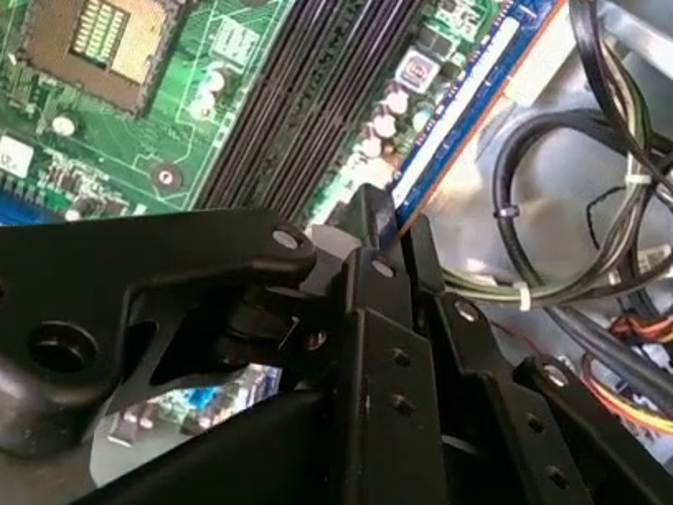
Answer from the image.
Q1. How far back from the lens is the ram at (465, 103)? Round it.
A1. 14 centimeters or so.

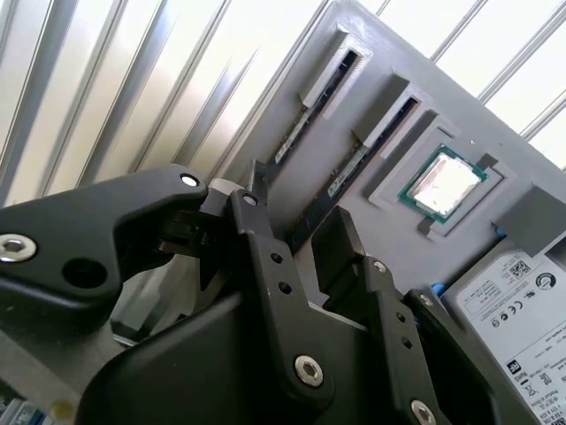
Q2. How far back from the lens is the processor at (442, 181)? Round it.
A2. 19 centimeters or so.

